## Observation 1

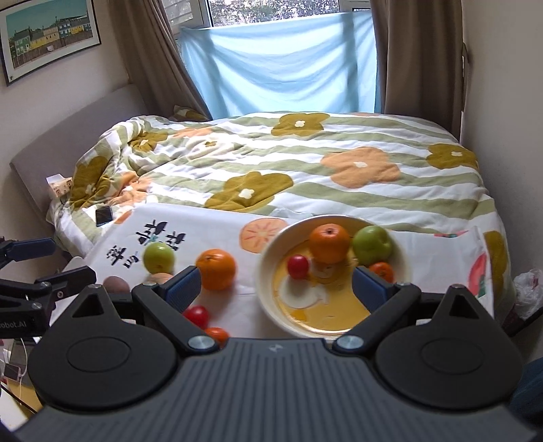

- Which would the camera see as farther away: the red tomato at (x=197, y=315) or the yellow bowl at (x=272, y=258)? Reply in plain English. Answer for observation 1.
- The yellow bowl is the more distant one.
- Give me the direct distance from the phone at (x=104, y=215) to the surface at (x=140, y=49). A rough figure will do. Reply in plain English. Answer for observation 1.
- Roughly 1283 mm in a straight line.
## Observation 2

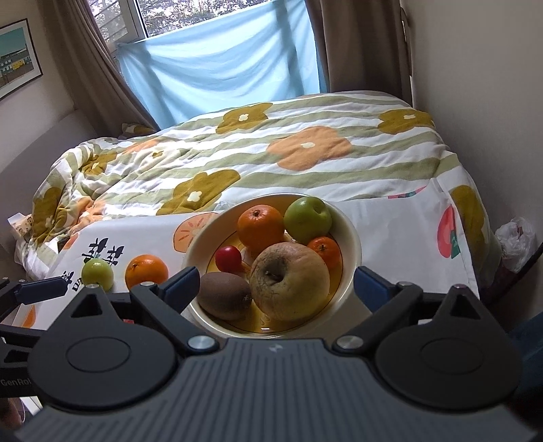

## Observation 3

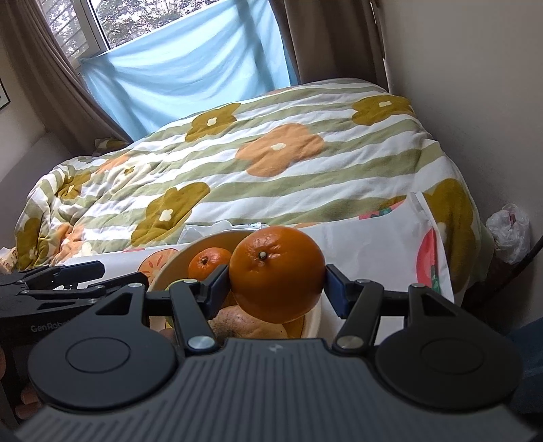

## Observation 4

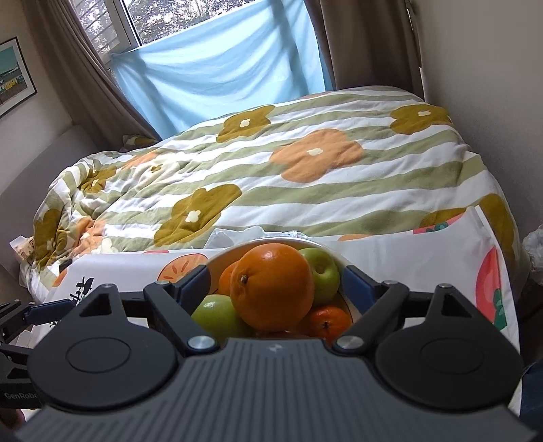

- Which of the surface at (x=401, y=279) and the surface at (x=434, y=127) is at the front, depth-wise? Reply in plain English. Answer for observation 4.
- The surface at (x=401, y=279) is nearer the lens.
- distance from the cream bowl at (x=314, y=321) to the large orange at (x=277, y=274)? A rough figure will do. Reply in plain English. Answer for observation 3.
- About 109 mm apart.
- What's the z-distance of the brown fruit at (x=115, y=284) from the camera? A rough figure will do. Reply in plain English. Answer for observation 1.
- It's roughly 329 mm from the lens.
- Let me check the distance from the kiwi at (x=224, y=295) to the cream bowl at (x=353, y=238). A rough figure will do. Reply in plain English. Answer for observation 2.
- Around 144 mm, point to point.
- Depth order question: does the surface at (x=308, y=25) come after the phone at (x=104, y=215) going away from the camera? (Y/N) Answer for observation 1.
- Y
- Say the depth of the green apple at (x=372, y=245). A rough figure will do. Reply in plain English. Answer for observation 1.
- I'd estimate 305 mm.
